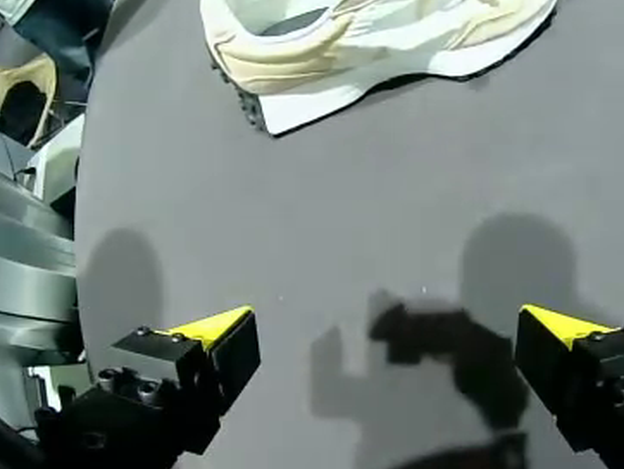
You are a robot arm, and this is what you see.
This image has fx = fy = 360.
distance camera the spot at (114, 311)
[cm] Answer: ~31.9 centimeters.
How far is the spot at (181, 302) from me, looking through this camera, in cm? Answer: ~28.9 centimeters.
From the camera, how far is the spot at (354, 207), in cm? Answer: ~25.0 centimeters.
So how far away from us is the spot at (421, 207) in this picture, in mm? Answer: ~232 millimeters.
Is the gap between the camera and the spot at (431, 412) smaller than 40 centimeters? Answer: Yes.
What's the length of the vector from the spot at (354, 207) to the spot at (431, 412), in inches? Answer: ~5.8 inches.
